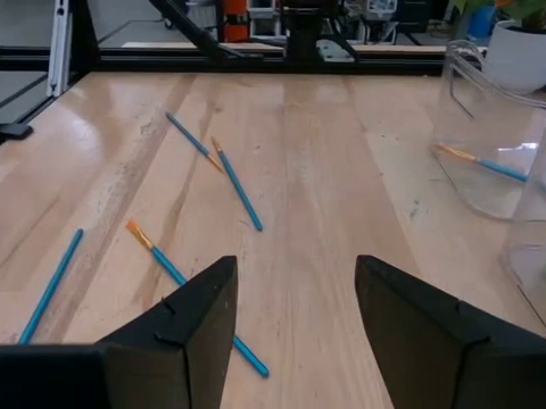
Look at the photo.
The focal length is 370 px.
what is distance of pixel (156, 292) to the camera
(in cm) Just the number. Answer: 25.0
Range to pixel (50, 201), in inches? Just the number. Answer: 12.9
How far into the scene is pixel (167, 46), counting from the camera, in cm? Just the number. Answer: 68.2
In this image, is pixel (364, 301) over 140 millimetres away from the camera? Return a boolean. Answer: False
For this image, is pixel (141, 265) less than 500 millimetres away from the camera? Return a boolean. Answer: True
